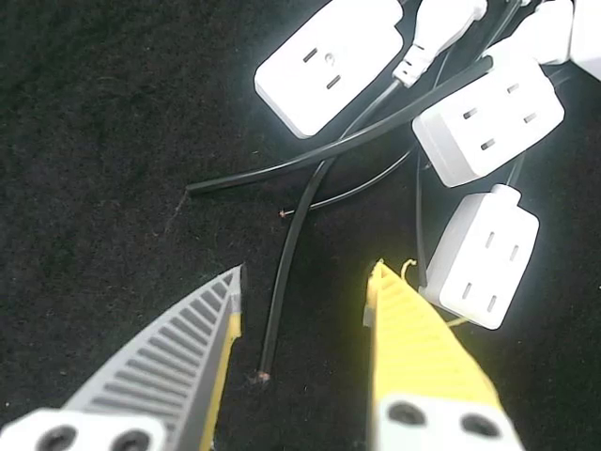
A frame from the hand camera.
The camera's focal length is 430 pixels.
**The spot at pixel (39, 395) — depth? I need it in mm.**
162 mm.

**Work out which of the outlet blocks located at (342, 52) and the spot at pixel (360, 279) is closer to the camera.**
The outlet blocks located at (342, 52).

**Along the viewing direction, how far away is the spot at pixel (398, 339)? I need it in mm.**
101 mm.

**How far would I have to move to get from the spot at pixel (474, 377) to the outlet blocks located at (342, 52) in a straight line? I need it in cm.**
10.6 cm.

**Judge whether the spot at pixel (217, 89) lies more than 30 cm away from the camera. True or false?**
False.

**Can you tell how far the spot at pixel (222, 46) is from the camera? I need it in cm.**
15.9 cm.

